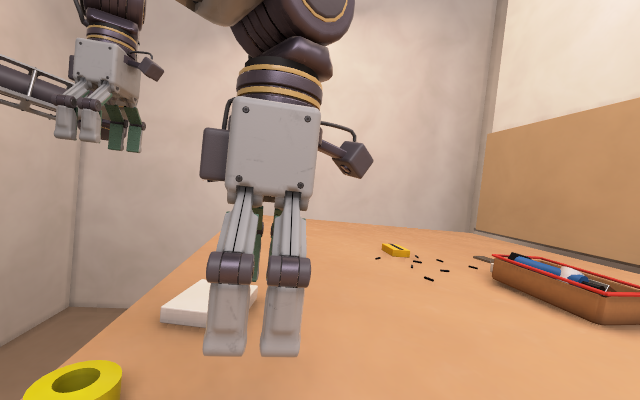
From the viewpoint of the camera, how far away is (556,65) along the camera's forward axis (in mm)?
1427

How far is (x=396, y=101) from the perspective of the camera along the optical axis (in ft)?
7.634

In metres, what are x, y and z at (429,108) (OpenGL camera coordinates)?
(0.910, 0.760, -2.375)

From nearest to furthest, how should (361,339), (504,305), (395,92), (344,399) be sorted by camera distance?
1. (344,399)
2. (361,339)
3. (504,305)
4. (395,92)

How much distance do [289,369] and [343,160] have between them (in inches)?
7.26

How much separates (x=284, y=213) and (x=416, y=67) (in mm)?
2556

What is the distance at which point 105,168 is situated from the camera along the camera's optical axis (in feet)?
6.622

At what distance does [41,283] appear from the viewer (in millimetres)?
1759

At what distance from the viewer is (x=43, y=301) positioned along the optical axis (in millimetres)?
1789

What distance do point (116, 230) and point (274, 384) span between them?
2315 millimetres

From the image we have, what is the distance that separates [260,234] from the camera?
280 millimetres

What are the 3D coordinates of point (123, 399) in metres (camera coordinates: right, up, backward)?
(-0.134, -0.136, -0.196)

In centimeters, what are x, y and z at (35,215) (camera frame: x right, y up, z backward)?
(-165.6, -9.0, -166.4)

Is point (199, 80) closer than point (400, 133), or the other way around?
point (199, 80)

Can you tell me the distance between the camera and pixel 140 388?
207mm

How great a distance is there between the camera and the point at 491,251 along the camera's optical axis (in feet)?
3.365

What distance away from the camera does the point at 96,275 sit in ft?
6.708

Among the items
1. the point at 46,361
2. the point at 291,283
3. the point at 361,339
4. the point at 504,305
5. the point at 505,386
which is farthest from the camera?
the point at 46,361

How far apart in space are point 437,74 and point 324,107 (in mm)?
1000

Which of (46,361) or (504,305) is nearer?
(504,305)

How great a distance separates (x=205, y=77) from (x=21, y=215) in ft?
4.495

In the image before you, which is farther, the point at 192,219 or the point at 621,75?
the point at 192,219

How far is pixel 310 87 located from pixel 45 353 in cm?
214.0
